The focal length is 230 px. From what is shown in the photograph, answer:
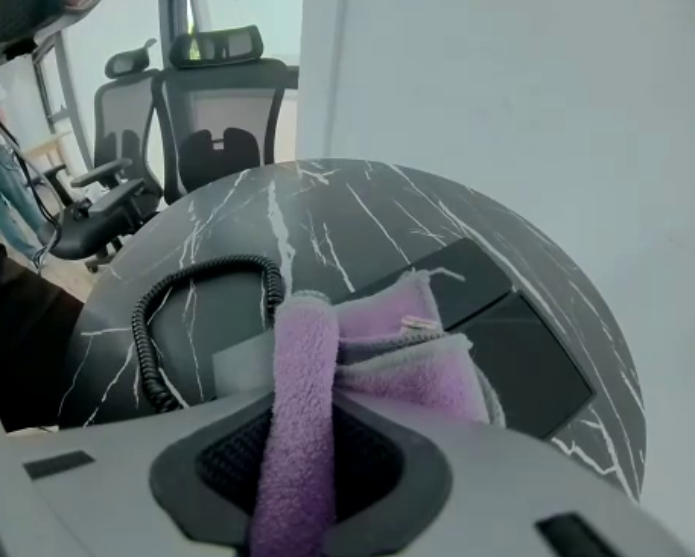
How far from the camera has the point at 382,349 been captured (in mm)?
108

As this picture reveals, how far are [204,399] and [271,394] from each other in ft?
0.31

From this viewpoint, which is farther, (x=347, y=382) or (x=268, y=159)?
(x=268, y=159)

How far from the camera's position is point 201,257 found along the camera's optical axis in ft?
0.76

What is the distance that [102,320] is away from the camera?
14.9cm

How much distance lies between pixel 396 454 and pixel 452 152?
33.38 inches

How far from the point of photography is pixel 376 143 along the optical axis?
0.74 meters

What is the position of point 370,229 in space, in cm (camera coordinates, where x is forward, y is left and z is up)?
(32.6, -3.3, 7.0)

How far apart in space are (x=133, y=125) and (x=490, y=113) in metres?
1.40

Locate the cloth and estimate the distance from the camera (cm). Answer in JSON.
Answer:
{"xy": [397, 347], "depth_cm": 10.8}

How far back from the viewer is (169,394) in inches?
4.83

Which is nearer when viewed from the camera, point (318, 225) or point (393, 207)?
point (318, 225)

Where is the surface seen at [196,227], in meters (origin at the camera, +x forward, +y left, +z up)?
(0.268, 0.205, 0.071)

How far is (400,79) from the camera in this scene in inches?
22.90

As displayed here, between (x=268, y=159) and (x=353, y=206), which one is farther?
(x=268, y=159)

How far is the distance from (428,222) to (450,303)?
0.905 ft

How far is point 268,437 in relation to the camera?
0.256 feet

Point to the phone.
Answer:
[504, 332]

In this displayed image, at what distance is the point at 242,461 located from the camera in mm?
64
